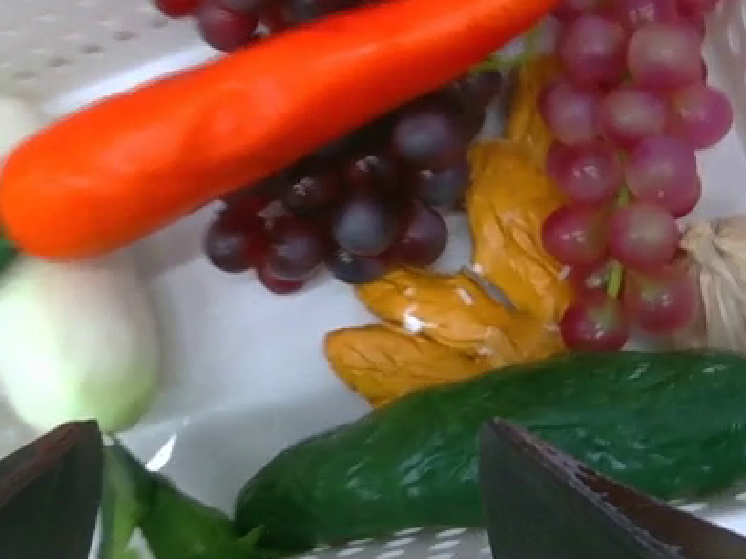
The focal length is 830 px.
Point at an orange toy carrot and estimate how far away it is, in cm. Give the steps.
Location: (172, 144)
Edge pixels: (259, 45), (310, 149)
Apparent span = sqrt((310 - 259)^2 + (149 - 45)^2) = 116 px
Real span: about 3.1 cm
Distance from the camera = focal length * real span / apparent span = 830 * 3.1 / 116 = 22.2 cm
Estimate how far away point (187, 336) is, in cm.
30.5
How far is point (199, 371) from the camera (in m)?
0.30
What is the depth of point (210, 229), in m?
0.27
